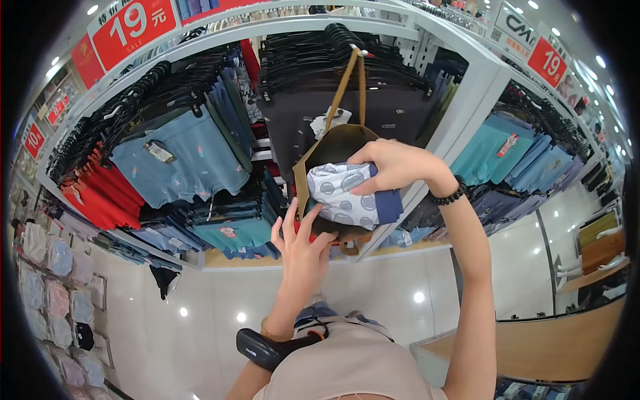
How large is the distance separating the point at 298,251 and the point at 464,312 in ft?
0.888

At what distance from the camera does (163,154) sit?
307 mm

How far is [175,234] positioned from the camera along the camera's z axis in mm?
652

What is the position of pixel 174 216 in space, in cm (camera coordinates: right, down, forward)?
(-55.3, 2.7, 61.7)

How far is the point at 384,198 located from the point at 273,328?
0.922 feet

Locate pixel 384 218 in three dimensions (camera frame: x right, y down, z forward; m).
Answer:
(0.087, 0.013, 0.290)

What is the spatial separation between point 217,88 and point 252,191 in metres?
0.389

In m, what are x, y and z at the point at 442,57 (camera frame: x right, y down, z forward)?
(0.340, -0.438, 0.395)

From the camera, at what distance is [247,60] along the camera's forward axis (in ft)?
1.480

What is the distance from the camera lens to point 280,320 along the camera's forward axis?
0.300 meters

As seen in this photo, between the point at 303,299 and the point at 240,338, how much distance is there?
0.147 meters

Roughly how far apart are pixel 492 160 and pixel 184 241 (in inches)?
45.67

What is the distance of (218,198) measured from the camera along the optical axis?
0.645 metres

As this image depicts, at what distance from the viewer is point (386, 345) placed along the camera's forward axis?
27.7 cm

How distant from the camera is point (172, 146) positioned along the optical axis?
30.4 cm

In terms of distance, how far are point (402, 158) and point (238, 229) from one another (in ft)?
1.945

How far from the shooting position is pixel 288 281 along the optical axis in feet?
0.951

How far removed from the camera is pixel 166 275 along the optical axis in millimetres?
1264
